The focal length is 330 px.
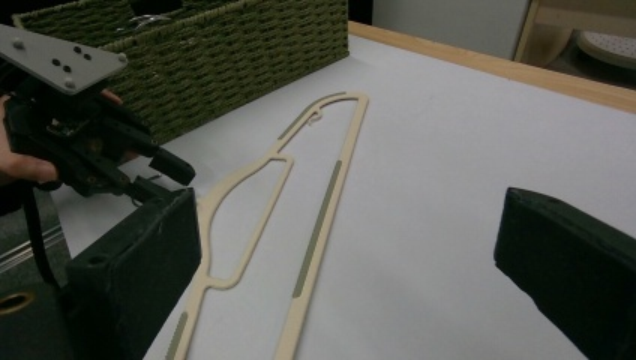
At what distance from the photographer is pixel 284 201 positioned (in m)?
0.298

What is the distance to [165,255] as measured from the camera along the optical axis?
0.074m

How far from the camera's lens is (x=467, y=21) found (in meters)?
1.382

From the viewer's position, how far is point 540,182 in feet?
0.918

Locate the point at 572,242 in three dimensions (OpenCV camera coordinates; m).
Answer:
(0.056, 0.014, 0.070)

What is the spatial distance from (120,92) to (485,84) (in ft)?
1.375

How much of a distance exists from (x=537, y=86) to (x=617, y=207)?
0.226 meters

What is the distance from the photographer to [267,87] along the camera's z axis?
444 millimetres

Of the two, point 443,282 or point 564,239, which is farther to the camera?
point 443,282

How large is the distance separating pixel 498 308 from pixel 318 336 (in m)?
0.117

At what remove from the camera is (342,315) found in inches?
8.50

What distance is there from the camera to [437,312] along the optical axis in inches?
8.27

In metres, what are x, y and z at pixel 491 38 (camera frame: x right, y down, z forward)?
(0.723, -0.589, 1.345)

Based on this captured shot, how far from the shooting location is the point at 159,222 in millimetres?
72

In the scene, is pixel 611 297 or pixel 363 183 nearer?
pixel 611 297

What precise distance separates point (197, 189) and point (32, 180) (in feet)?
0.418

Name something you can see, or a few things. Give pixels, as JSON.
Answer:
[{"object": "hanger", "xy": [330, 186]}]

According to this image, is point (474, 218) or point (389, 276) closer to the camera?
point (389, 276)
